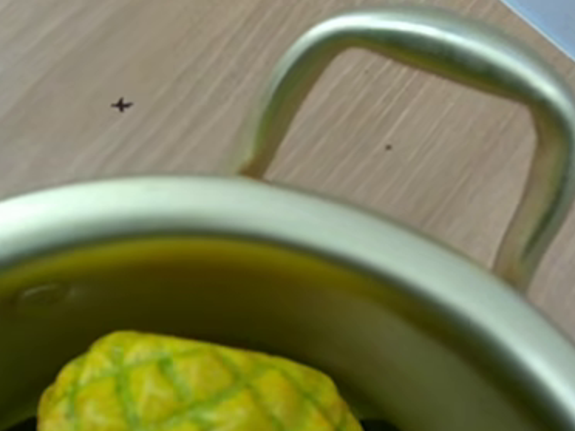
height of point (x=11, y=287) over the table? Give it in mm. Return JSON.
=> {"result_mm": 67}
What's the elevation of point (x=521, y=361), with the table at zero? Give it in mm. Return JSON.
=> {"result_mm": 75}
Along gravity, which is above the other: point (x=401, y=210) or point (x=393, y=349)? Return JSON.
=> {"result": "point (x=393, y=349)"}
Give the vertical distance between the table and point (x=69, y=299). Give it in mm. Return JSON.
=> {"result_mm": 61}
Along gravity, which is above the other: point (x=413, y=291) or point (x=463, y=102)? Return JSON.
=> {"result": "point (x=413, y=291)"}
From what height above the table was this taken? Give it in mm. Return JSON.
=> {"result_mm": 161}
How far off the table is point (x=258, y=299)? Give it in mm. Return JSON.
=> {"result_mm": 60}
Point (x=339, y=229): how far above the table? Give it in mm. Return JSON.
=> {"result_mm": 76}
